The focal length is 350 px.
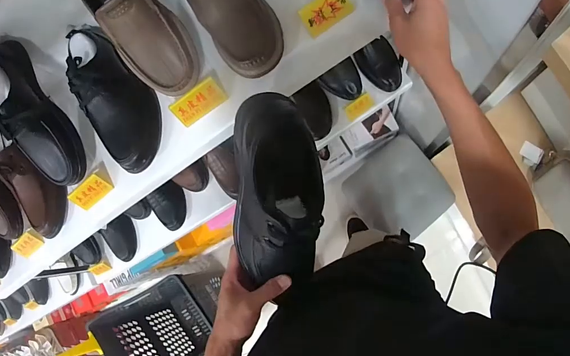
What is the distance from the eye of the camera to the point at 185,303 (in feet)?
5.262

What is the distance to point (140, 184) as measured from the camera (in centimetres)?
49.4

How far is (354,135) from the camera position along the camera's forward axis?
119.7 cm

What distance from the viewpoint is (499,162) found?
14.00 inches

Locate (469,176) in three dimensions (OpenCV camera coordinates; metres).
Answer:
(0.233, 0.002, 0.389)

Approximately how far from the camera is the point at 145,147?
1.498 ft

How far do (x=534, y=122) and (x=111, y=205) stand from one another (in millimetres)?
951

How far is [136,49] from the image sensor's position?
1.285ft

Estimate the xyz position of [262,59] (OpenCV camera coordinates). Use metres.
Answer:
(-0.027, -0.147, 0.411)

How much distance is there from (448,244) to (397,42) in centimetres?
113.9

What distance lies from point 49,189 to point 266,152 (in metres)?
0.405

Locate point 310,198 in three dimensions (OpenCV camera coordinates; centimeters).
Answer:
(2.7, 2.2, 36.8)

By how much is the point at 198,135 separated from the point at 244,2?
0.644 feet

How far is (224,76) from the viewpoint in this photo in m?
0.469

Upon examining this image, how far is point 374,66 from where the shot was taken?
0.761 meters

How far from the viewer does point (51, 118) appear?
0.423 meters
